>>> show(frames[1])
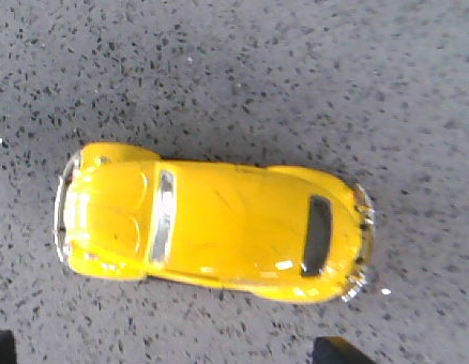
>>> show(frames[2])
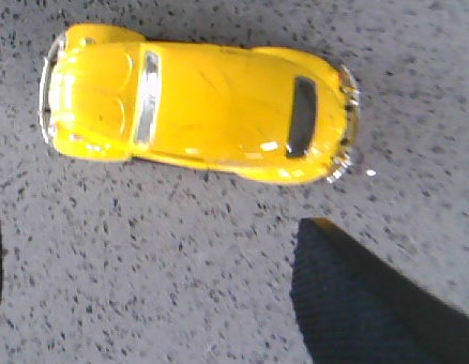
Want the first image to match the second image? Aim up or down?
down
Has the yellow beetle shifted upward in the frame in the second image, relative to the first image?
yes
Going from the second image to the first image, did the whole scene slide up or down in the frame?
down
